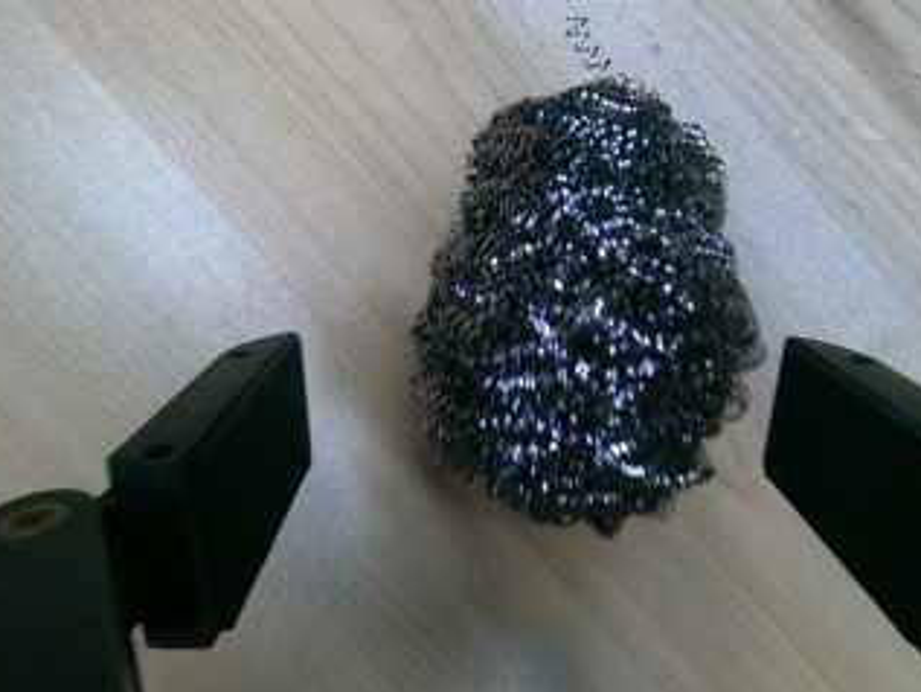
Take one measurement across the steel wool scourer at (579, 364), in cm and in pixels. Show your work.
True size ≈ 5.5 cm
Endpoints: (529, 518), (664, 104)
Size in the image = √((664 - 529)² + (518 - 104)²) = 435 px
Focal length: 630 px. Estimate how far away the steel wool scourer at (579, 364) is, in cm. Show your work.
Depth = focal length · true size / size in the image = 630 · 5.5 / 435 = 8.0 cm
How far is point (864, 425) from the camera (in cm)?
7.7
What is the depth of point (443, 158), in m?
0.124
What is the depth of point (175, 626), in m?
0.068
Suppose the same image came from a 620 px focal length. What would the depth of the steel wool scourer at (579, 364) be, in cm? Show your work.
Depth = focal length · true size / size in the image = 620 · 5.5 / 435 = 7.8 cm
